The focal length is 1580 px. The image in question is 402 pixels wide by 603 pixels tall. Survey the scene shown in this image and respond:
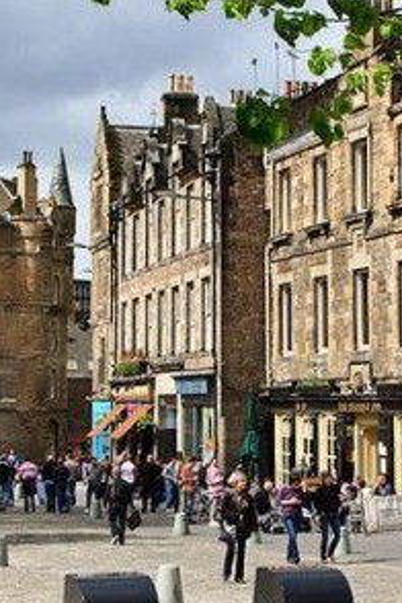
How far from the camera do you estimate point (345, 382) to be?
3980 centimetres

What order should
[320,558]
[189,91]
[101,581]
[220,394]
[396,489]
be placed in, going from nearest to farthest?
[101,581], [320,558], [396,489], [220,394], [189,91]

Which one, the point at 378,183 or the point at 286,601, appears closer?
the point at 286,601

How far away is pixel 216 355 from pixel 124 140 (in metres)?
18.0

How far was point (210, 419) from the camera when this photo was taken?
161ft

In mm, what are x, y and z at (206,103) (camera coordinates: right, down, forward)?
(165, -6369, 50792)

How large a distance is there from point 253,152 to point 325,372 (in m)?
10.3

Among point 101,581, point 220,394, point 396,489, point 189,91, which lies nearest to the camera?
point 101,581

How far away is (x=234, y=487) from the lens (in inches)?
861

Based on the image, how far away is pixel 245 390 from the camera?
48021 mm

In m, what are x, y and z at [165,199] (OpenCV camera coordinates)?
(-1.24, -3.52, 54.77)

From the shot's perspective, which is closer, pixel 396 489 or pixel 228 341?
pixel 396 489

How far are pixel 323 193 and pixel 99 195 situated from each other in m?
22.9

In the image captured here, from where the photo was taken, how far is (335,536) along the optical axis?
86.3ft

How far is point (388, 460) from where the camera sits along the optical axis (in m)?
36.9

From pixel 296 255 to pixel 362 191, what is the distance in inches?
177

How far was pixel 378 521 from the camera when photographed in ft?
108

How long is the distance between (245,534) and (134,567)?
3.54 meters

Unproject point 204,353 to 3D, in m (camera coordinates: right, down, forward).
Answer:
(0.10, 1.63, 49.24)

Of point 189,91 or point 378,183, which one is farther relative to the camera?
point 189,91

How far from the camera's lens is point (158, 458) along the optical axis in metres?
53.7

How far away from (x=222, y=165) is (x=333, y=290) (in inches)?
343

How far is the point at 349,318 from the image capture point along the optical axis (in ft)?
131
